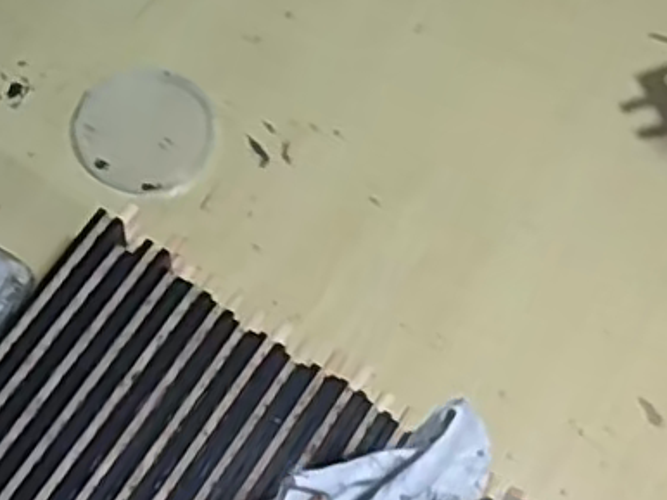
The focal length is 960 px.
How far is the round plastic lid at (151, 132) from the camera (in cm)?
58.4
